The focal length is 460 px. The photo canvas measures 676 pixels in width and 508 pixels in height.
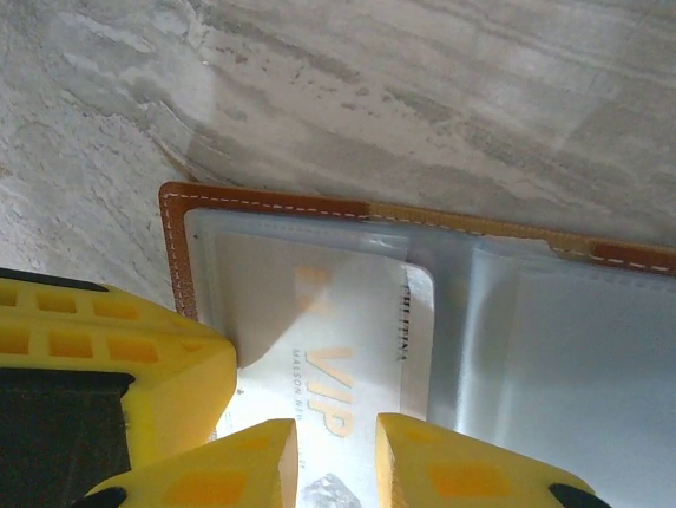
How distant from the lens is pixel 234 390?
0.396 feet

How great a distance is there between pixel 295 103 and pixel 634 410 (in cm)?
9.0

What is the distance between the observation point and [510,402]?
0.09 m

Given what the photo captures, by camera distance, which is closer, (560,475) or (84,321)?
(560,475)

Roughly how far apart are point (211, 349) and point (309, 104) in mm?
61

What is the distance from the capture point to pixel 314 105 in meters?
0.10

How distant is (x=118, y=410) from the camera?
8.2 centimetres

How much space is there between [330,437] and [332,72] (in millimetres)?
87

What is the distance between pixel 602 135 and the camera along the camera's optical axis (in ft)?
0.25

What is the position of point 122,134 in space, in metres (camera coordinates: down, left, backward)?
(-0.033, 0.060, -0.127)

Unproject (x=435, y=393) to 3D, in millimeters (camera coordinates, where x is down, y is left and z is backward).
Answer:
(30, -21, -99)

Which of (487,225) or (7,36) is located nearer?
(487,225)

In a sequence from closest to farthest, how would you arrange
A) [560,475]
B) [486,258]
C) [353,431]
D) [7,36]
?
[560,475] < [486,258] < [353,431] < [7,36]

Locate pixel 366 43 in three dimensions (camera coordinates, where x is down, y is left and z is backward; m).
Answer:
(-0.040, -0.005, -0.089)

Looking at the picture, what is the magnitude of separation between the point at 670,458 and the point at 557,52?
75mm

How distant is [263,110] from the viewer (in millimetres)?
104

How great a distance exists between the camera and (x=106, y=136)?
5.13 inches

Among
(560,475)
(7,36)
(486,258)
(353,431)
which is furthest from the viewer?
(7,36)

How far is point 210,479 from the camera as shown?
0.07 m

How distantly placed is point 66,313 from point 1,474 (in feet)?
0.12

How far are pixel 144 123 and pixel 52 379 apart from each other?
0.236 ft

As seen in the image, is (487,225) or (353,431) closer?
(487,225)

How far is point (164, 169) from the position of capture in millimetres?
125
